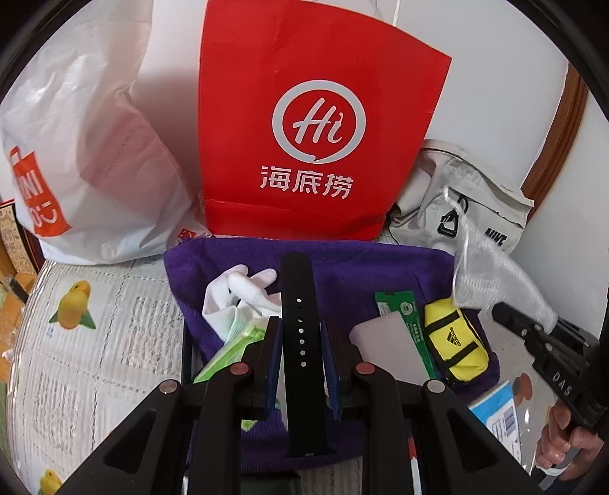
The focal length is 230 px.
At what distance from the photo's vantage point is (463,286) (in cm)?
16.4

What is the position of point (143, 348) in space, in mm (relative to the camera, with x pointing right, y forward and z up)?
(-149, 175, -79)

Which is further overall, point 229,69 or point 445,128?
point 445,128

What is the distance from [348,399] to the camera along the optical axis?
0.224 feet

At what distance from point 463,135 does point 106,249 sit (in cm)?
56.3

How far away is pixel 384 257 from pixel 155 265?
28.0cm

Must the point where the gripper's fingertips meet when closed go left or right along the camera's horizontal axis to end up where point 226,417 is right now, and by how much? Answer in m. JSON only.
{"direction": "left", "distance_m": 0.021}

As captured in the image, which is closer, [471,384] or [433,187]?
[471,384]

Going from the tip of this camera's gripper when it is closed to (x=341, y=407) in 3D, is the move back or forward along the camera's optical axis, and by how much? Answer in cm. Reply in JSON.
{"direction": "back", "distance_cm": 6.5}

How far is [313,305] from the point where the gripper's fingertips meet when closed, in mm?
14

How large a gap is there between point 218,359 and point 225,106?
20.6 cm

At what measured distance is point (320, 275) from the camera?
0.267m

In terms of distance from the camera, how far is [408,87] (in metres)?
0.152

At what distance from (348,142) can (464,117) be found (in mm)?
294

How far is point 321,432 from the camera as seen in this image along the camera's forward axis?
0.094 metres

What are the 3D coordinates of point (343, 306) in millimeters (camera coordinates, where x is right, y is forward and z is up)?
(47, 250, -46)

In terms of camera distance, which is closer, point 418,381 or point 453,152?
point 418,381

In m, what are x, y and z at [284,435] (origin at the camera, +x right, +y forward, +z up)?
(-0.014, 0.154, -0.139)

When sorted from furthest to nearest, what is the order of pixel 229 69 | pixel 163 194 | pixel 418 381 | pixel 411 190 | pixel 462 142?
pixel 462 142
pixel 411 190
pixel 163 194
pixel 418 381
pixel 229 69

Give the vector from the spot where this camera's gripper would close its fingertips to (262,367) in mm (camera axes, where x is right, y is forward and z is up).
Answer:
(-14, -51, -3)

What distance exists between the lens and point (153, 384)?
6.20 inches

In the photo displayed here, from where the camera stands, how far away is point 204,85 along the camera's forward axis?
146 millimetres

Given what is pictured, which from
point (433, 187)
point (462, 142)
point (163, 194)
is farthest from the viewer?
point (462, 142)

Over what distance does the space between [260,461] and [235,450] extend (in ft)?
0.366

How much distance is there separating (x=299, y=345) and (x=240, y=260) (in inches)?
5.69

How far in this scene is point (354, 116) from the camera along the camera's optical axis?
0.583 ft

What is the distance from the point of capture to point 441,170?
0.801 feet
